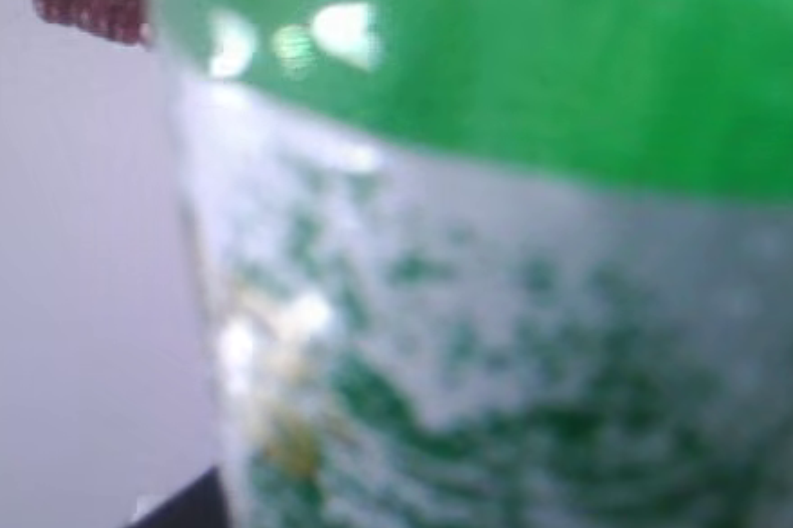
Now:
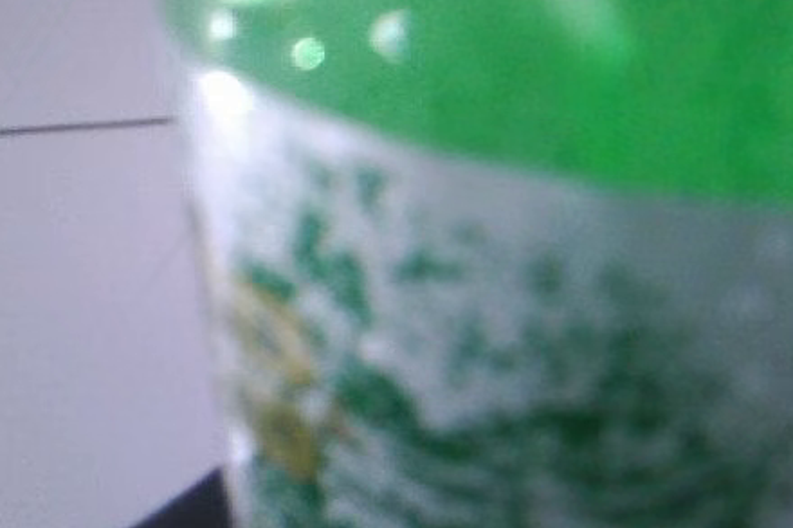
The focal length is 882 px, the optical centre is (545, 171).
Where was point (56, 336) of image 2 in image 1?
out of view
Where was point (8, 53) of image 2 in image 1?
out of view
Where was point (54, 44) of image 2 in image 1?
out of view
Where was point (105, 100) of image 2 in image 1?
out of view
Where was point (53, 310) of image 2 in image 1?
out of view
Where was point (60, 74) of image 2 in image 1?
out of view
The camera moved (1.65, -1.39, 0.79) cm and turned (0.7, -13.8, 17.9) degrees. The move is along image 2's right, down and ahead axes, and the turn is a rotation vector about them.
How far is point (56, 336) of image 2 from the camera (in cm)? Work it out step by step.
Match in image 1: out of view, so can't triangulate
Depth by eye: about 40.2 cm
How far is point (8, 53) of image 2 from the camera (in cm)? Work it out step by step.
Match in image 1: out of view, so can't triangulate
Depth by eye: about 38.6 cm
